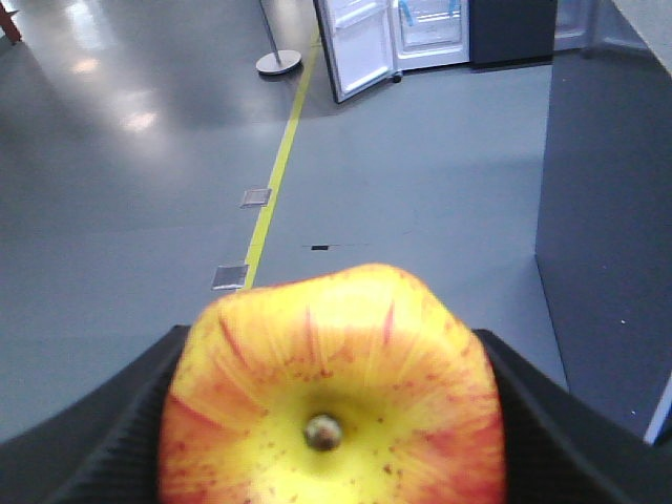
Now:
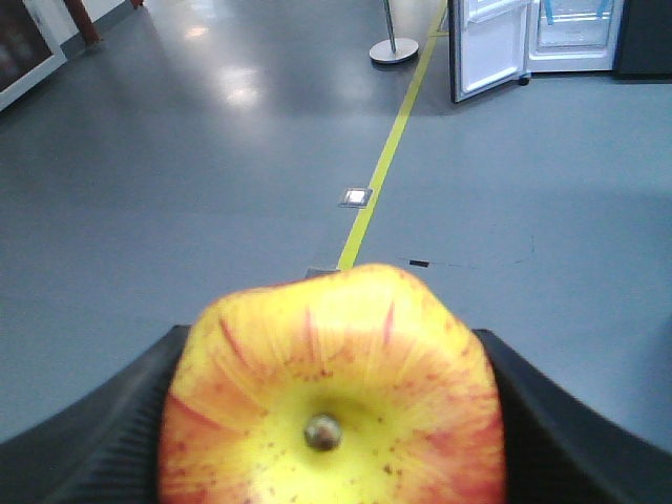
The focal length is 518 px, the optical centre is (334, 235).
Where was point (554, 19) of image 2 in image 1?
[414, 20]
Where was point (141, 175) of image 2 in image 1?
[39, 205]
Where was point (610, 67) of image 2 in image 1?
[467, 59]
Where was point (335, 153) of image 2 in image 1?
[234, 161]
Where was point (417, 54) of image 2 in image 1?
[301, 63]
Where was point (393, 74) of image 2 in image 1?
[280, 83]
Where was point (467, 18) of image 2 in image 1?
[335, 25]
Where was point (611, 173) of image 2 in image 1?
[475, 148]
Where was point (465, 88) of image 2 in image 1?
[345, 89]
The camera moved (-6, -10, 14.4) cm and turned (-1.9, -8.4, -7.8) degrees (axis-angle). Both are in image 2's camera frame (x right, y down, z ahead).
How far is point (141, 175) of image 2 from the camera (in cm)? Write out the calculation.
Match in image 1: (39, 205)
Lens distortion: small
With the camera's turn undone = (39, 205) rotated by (1.9, 8.4, 7.8) degrees = (139, 158)
Parallax in y = 158 − 175 = -17 px
Pixels from centre = 158 − 235 = -77 px
Depth = (focal length × move down − pixels from centre × move ahead) / parallax = (518 × (-10) − (-77) × 14.4) / (-17) = (-5180 − (-1108.8)) / (-17) = -4071.2 / (-17) = 239.5 cm
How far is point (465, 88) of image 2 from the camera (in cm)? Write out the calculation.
Match in image 1: (345, 89)
Lens distortion: small
With the camera's turn undone = (345, 89) rotated by (1.9, 8.4, 7.8) degrees = (444, 76)
Parallax in x = 444 − 465 = -21 px
Pixels from centre = 444 − 334 = 110 px
Depth = (focal length × move right − pixels from centre × move ahead) / parallax = (518 × (-6) − 110 × 14.4) / (-21) = (-3108 − 1584) / (-21) = -4692 / (-21) = 223.4 cm
